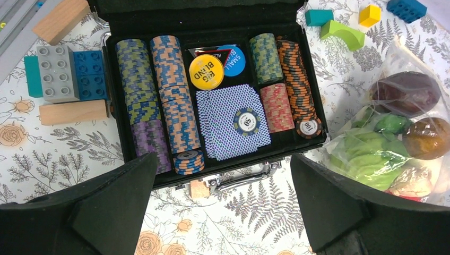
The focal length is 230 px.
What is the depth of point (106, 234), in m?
0.089
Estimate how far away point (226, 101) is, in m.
0.327
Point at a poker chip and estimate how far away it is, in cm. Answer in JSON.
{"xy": [263, 46], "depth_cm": 33.1}
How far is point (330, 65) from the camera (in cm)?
41.4
